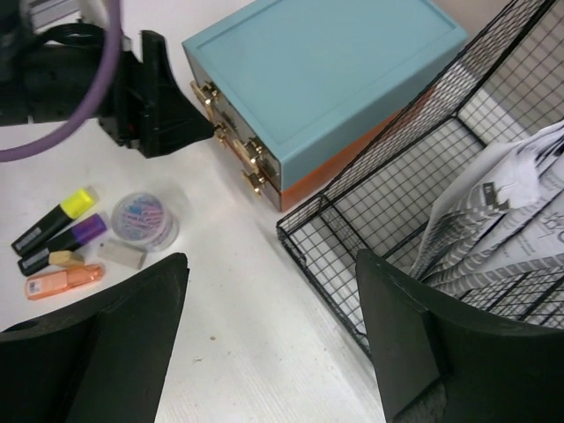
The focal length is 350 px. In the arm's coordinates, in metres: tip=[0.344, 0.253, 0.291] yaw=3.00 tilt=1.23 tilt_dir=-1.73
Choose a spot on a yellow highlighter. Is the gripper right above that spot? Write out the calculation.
Yellow highlighter: pixel (75, 206)
Where the gripper would land: (275, 312)
Error right in the image: about -0.243 m
Error up in the image: about 0.125 m
Image right, in the arm's axes = (cos(yaw), sin(yaw)) = (cos(3.00), sin(3.00)) = (-0.990, 0.141)
Image up, in the arm's axes = (-sin(yaw), cos(yaw)) = (-0.141, -0.990)
Move = error right * image right + error up * image up = -0.243 * (-0.990, 0.141) + 0.125 * (-0.141, -0.990) = (0.223, -0.158) m
Goal = tip + move = (0.344, 0.253) + (0.223, -0.158) = (0.567, 0.095) m
Length of the move = sqrt(0.223^2 + (-0.158)^2) = 0.273 m
Lined up (within 0.02 m)? 0.273 >= 0.02, so no
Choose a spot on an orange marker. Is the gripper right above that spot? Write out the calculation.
Orange marker: pixel (49, 284)
Where the gripper would land: (275, 312)
Error right in the image: about -0.258 m
Error up in the image: about 0.032 m
Image right, in the arm's axes = (cos(yaw), sin(yaw)) = (cos(3.00), sin(3.00)) = (-0.990, 0.141)
Image up, in the arm's axes = (-sin(yaw), cos(yaw)) = (-0.141, -0.990)
Move = error right * image right + error up * image up = -0.258 * (-0.990, 0.141) + 0.032 * (-0.141, -0.990) = (0.251, -0.068) m
Goal = tip + move = (0.344, 0.253) + (0.251, -0.068) = (0.595, 0.185) m
Length of the move = sqrt(0.251^2 + (-0.068)^2) = 0.260 m
Lined up (within 0.02 m)? 0.260 >= 0.02, so no
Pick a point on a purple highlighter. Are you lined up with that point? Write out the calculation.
Purple highlighter: pixel (92, 226)
Where the gripper would land: (275, 312)
Error right in the image: about -0.218 m
Error up in the image: about 0.099 m
Image right, in the arm's axes = (cos(yaw), sin(yaw)) = (cos(3.00), sin(3.00)) = (-0.990, 0.141)
Image up, in the arm's axes = (-sin(yaw), cos(yaw)) = (-0.141, -0.990)
Move = error right * image right + error up * image up = -0.218 * (-0.990, 0.141) + 0.099 * (-0.141, -0.990) = (0.202, -0.129) m
Goal = tip + move = (0.344, 0.253) + (0.202, -0.129) = (0.546, 0.124) m
Length of the move = sqrt(0.202^2 + (-0.129)^2) = 0.240 m
Lined up (within 0.02 m)? 0.240 >= 0.02, so no
